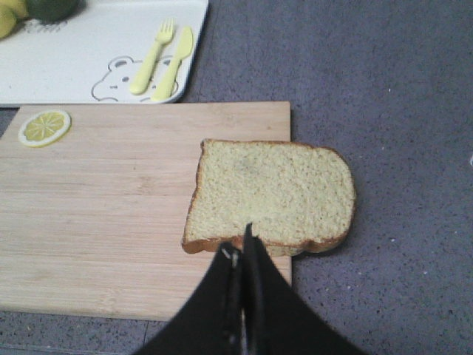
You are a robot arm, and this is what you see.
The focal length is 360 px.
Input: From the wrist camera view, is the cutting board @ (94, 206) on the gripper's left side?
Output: yes
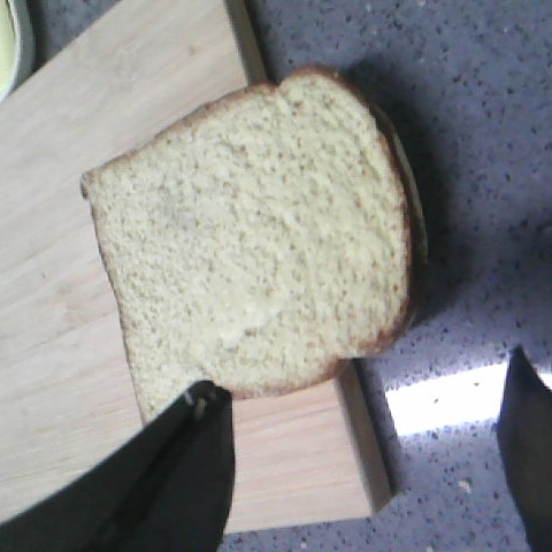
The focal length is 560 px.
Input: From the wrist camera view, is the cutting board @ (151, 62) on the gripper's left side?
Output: yes
